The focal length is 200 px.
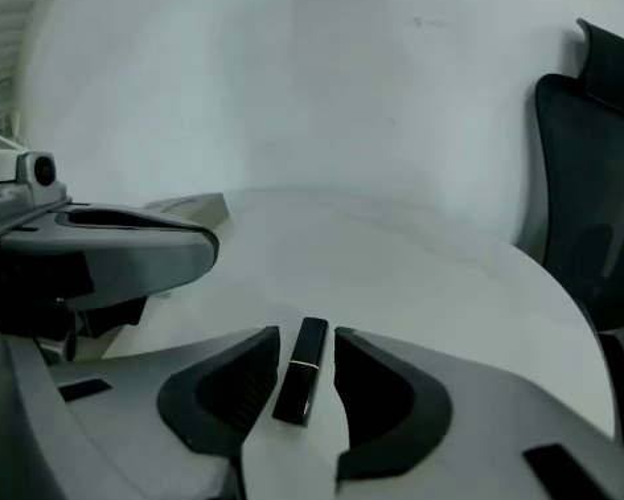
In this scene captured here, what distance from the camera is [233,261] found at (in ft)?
0.85

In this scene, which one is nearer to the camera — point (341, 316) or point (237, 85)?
point (341, 316)

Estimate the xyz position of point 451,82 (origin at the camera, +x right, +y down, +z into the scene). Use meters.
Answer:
(0.273, -0.309, 0.255)

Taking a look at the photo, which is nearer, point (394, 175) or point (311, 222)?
point (311, 222)

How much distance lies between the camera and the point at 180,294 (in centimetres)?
21.6

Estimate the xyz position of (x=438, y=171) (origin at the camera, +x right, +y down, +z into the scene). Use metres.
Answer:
(0.276, -0.164, 0.369)

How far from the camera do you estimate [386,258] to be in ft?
0.76

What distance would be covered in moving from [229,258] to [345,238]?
0.540ft

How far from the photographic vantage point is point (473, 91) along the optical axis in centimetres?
25.1

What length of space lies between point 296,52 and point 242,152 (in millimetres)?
262

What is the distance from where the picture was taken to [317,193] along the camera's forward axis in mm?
433

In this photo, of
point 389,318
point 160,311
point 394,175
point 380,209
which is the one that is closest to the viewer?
point 389,318

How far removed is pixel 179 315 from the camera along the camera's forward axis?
192mm

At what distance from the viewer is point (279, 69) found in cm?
30.8

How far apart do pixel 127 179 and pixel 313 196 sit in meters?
0.78

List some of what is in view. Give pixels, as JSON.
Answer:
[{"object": "black lipstick", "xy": [300, 382]}, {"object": "black office chair", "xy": [612, 203]}]

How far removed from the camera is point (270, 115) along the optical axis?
1.223 feet

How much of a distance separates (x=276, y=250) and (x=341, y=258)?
89mm
